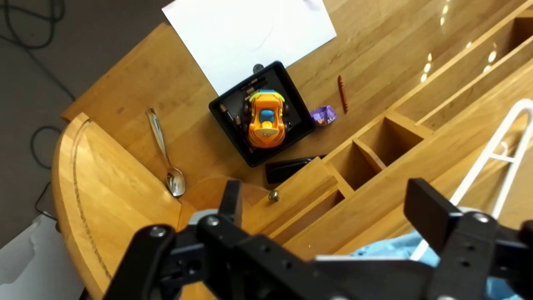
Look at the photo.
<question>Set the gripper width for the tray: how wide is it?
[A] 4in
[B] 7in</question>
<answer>B</answer>
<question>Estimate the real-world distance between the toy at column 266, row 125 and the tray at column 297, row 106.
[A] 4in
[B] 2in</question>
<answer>A</answer>
